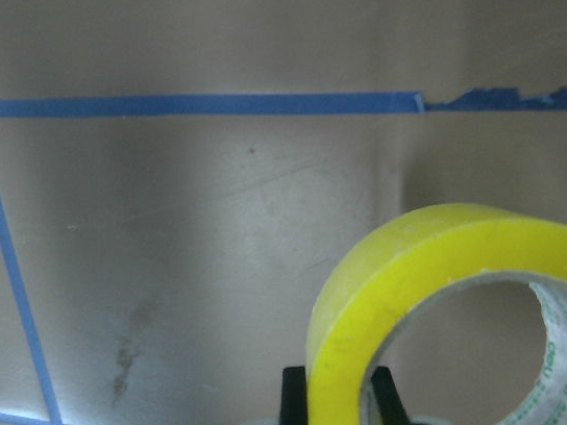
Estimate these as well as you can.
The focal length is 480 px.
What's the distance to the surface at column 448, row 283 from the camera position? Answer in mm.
Depth: 129 mm.
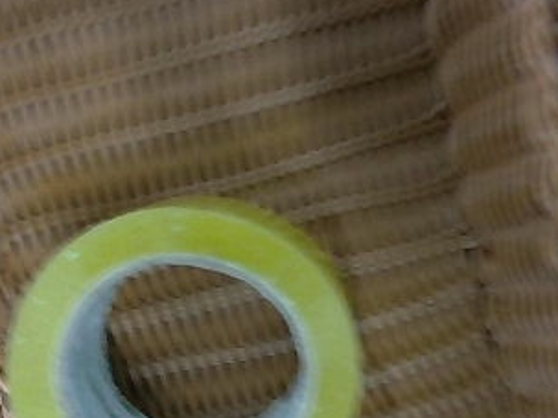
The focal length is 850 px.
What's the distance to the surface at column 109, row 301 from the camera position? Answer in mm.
Depth: 300 mm.
